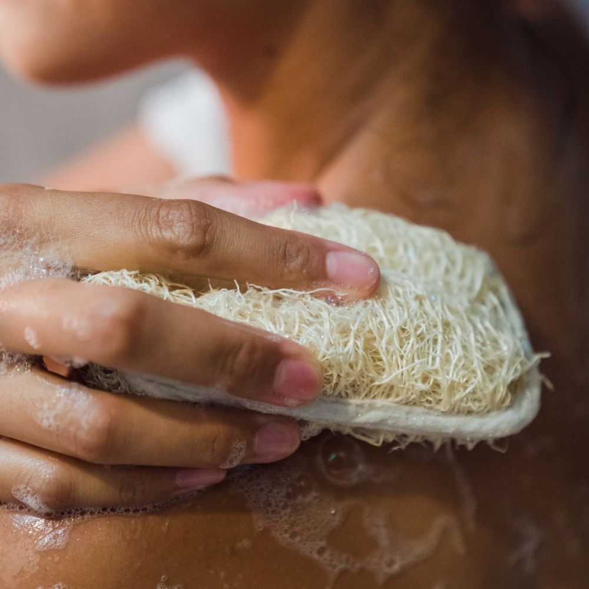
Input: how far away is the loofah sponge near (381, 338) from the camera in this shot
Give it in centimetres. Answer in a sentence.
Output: I'd say 22.9 cm.
